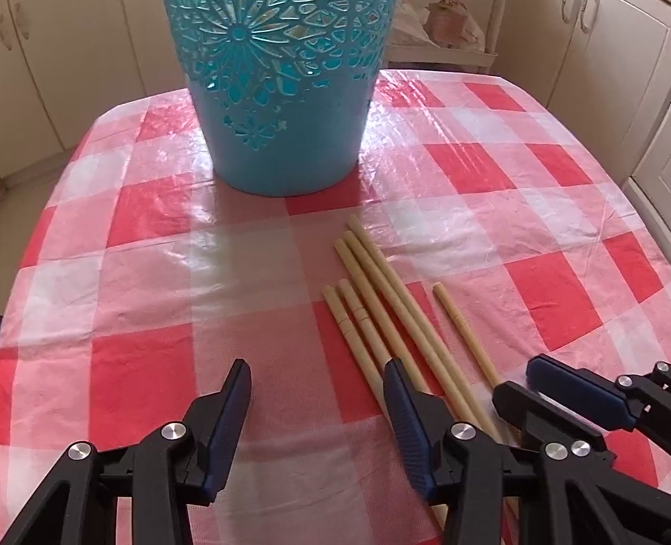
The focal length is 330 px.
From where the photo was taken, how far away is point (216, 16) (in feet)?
0.320

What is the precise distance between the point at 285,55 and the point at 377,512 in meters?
0.183

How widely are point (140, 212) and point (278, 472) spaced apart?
0.540ft

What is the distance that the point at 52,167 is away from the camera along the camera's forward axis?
0.840 meters

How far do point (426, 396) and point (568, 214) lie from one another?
7.89 inches

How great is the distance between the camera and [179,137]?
22.2cm

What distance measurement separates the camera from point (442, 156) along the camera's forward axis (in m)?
0.224

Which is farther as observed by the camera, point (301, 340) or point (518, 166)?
point (518, 166)

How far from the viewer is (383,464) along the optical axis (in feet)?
0.365

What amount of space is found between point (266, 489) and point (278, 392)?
4.0 centimetres

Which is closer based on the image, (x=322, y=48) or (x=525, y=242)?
(x=322, y=48)

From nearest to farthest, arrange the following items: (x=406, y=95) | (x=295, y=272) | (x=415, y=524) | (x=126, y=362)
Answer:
1. (x=415, y=524)
2. (x=126, y=362)
3. (x=295, y=272)
4. (x=406, y=95)

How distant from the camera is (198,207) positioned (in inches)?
7.14

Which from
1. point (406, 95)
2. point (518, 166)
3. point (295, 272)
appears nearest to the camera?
point (295, 272)

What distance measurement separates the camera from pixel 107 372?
0.120 metres

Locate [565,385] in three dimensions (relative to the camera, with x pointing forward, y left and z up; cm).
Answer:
(11.2, -10.0, -4.7)

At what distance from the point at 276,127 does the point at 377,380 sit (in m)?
0.124

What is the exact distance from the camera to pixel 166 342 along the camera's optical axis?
133mm

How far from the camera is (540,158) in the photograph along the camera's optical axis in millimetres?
240

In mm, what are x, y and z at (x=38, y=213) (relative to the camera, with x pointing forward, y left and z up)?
(735, 948, 202)

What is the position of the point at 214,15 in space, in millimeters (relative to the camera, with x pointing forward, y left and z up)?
(97, 46, 104)

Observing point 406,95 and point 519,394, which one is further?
point 406,95

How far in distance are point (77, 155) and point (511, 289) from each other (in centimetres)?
34.0
